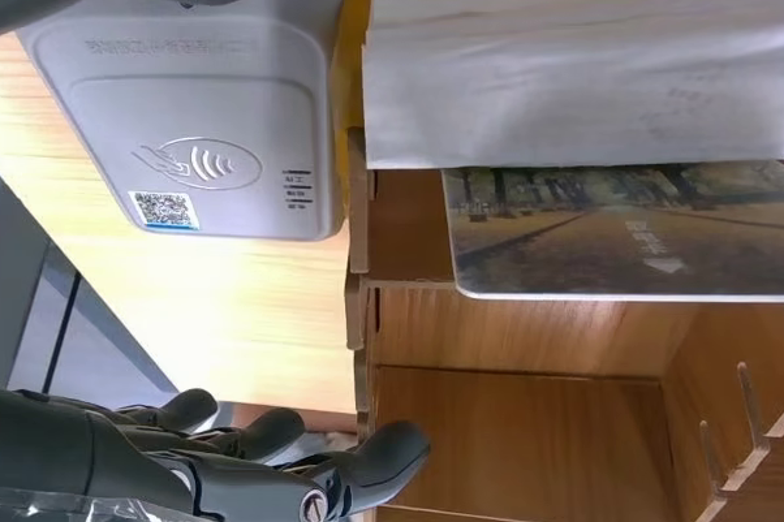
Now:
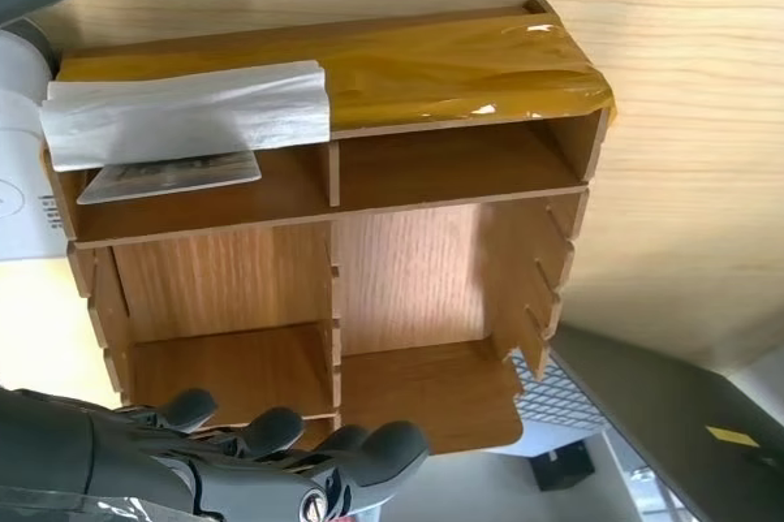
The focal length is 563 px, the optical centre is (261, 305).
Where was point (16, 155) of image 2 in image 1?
[266, 115]
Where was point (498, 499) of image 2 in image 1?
hidden
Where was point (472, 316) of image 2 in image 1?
out of view
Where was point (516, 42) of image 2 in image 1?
out of view
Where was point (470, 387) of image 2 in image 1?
out of view
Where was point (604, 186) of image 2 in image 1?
out of view
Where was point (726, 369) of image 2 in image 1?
out of view
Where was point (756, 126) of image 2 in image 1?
out of view
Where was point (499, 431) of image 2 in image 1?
out of view
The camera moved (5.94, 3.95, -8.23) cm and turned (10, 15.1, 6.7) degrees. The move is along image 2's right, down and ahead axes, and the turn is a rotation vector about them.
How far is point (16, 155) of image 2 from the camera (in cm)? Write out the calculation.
Same point in image 1: (266, 115)
Lens distortion: small
With the camera's turn undone = (266, 115) rotated by (-10, -15.1, -6.7) degrees = (101, 224)
Disparity in x = 101 - 16 = 85 px
Pixels from centre = 101 - 261 = -160 px
Depth = (focal length · move right - pixels from centre · move ahead) / disparity = (563 · 5.94 - (-160) · (-8.23)) / 85 = (3344.22 - 1316.8) / 85 = 2027.42 / 85 = 23.9 cm
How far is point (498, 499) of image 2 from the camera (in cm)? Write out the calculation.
Same point in image 1: hidden, so can't triangulate
Estimated depth ≈ 279.5 cm
